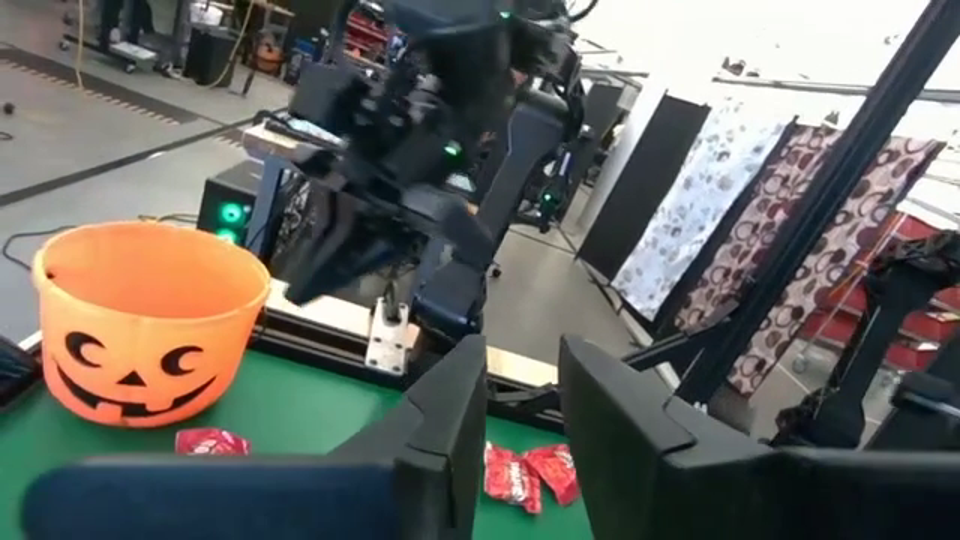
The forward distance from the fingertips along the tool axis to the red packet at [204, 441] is 9 inches.
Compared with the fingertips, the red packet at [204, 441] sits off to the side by 10 inches to the left.
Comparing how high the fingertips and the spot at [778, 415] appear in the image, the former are higher.
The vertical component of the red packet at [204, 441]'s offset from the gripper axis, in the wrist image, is 9 inches down.
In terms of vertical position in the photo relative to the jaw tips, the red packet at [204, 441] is further down.
